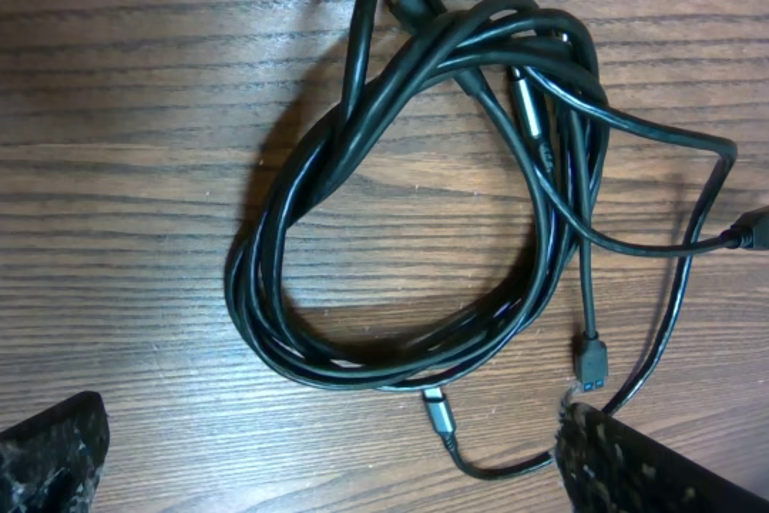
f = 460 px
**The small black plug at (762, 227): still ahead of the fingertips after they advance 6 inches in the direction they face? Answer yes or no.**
no

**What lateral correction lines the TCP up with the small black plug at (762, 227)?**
right 17.0 centimeters

